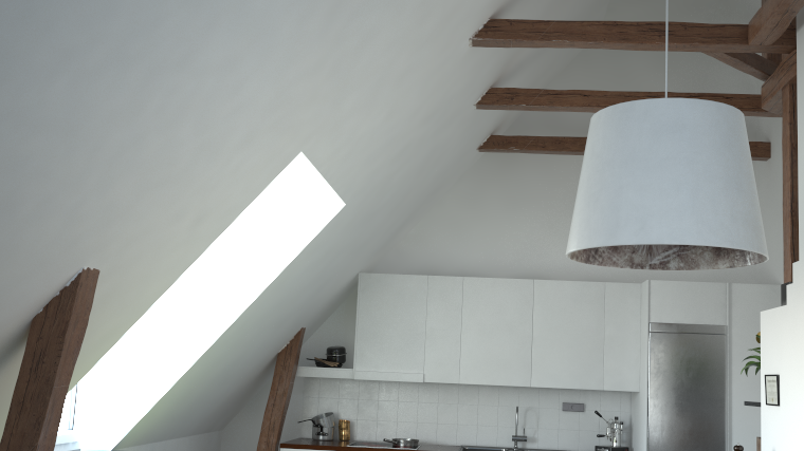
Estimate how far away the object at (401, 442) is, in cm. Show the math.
Edges: (382, 440), (419, 442)
True span ≈ 30.8 cm
Apparent span = √((419 − 382)² + (442 − 440)²) = 37 px
Focal length ≈ 940 px
Distance from the camera = focal length × true span ÷ apparent span = 940 × 30.8 ÷ 37 = 782.5 cm
